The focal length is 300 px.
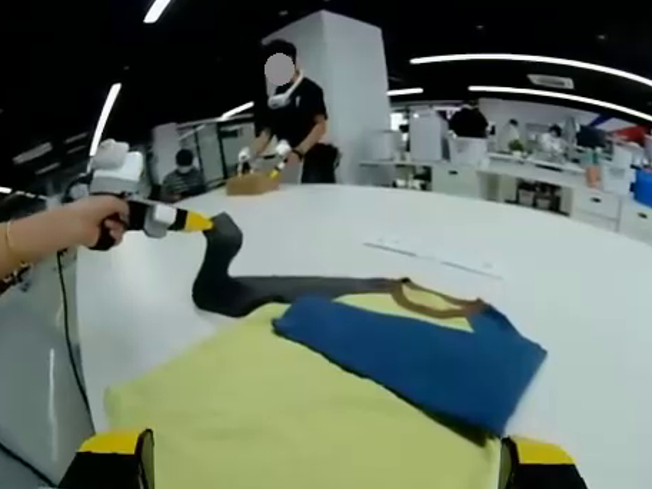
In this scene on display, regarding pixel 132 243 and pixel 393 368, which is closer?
pixel 393 368

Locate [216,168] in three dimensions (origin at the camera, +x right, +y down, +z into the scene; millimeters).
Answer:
(-2130, -1576, 5620)

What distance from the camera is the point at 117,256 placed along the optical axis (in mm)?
836

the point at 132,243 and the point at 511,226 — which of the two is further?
the point at 132,243

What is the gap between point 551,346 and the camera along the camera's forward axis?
0.274 m

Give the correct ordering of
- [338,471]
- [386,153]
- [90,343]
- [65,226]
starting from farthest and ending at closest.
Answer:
[386,153], [90,343], [65,226], [338,471]

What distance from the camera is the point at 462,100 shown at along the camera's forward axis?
561.8 centimetres

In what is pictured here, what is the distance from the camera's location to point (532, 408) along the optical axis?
0.202 metres

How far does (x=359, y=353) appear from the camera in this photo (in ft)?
0.999

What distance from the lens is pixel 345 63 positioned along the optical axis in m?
2.783

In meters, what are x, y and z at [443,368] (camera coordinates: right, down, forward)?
(0.118, 0.118, 0.265)

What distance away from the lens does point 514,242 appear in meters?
0.593

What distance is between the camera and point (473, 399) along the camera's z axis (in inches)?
8.53

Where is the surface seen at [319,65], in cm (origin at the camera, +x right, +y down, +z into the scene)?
(-5.7, -185.5, 271.6)

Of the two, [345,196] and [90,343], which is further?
[345,196]

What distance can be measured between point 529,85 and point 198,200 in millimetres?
6633

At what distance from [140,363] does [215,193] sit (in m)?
1.734

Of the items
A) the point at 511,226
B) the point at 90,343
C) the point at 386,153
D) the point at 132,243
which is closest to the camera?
the point at 90,343

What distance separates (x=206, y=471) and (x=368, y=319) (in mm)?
253

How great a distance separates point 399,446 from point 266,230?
2.288ft

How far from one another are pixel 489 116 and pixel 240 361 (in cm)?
708.7

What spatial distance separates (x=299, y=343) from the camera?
0.337m

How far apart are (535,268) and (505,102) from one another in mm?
6720
